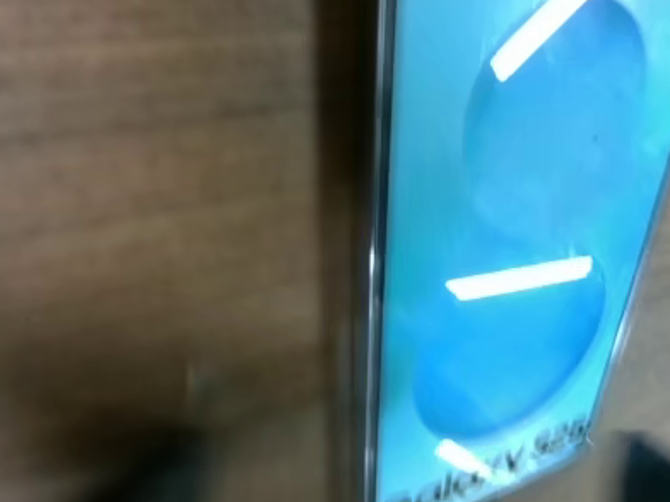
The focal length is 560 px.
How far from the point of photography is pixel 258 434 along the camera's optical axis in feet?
0.35

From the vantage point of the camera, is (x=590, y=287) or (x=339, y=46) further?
(x=590, y=287)

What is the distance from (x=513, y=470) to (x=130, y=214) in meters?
0.11

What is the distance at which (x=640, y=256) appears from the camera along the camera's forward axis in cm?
11.7

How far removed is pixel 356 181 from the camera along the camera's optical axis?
0.09m

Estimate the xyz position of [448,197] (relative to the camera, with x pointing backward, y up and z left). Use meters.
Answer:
(-0.088, 0.009, -0.018)

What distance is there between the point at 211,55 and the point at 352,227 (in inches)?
1.37

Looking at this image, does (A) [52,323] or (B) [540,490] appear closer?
(A) [52,323]

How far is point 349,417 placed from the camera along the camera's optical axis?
0.378 feet

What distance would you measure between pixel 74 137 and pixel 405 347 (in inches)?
2.41

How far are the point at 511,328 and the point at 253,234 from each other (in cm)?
5.7

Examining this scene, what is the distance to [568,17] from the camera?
0.08 meters

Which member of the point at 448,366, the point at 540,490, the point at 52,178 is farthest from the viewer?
the point at 540,490

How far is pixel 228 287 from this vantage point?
9.0 cm

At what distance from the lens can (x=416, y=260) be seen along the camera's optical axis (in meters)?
0.09

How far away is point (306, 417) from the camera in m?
0.11

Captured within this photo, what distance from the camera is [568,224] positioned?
0.336ft

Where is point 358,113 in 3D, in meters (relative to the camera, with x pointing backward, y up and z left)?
(-0.086, 0.021, -0.004)

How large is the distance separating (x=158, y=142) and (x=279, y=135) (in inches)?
0.65

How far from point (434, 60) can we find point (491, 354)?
0.205 feet

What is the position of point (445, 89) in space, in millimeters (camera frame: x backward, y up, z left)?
(-79, 23, -16)

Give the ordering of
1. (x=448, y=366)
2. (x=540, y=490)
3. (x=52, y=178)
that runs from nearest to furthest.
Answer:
(x=52, y=178), (x=448, y=366), (x=540, y=490)
